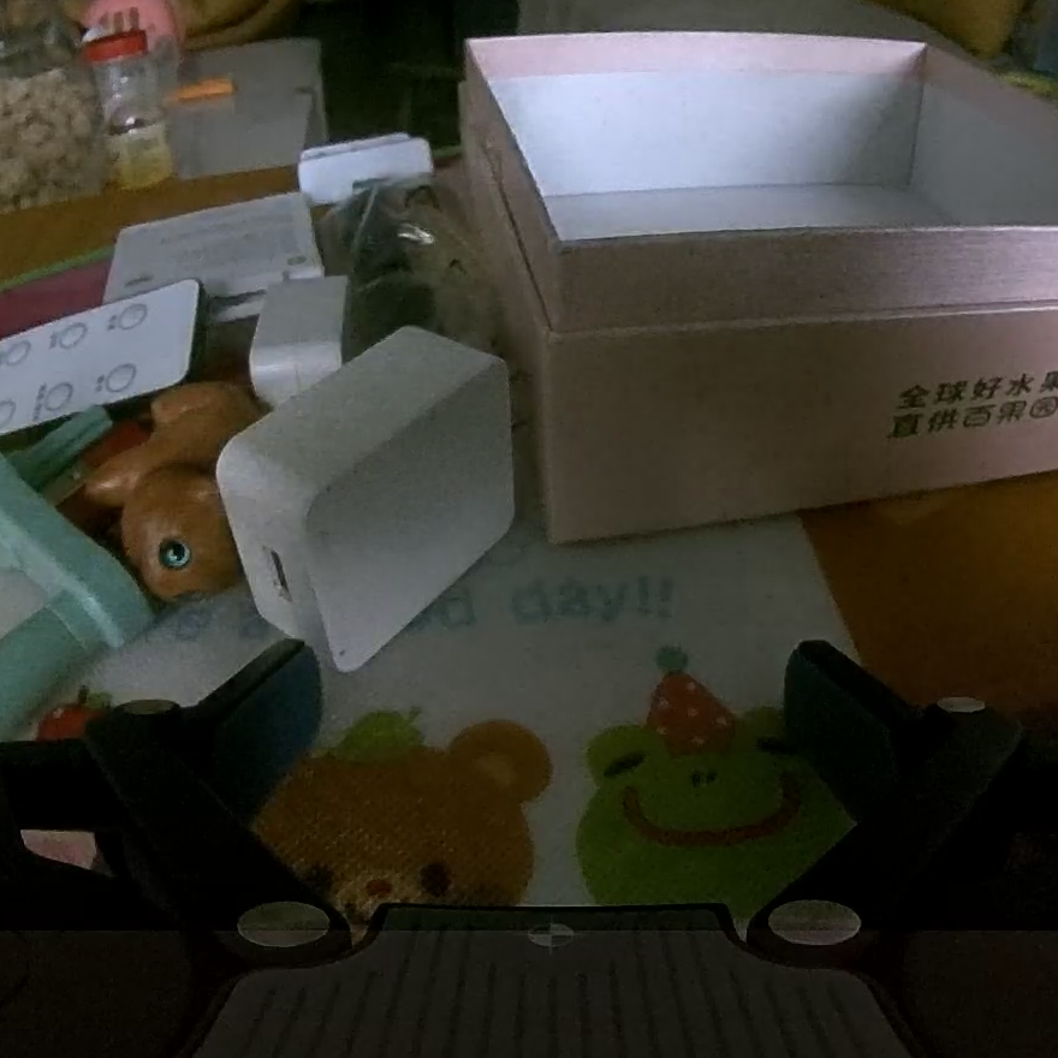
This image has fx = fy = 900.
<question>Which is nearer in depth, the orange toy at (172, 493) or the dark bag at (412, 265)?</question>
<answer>orange toy</answer>
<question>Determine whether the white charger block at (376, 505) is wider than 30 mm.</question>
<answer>Yes.</answer>
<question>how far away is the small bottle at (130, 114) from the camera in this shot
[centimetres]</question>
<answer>70.5</answer>
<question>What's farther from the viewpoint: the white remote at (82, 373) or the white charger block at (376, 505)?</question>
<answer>white remote</answer>
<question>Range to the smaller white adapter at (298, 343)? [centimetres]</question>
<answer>19.6</answer>
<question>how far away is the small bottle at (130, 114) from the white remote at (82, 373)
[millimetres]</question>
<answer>618</answer>
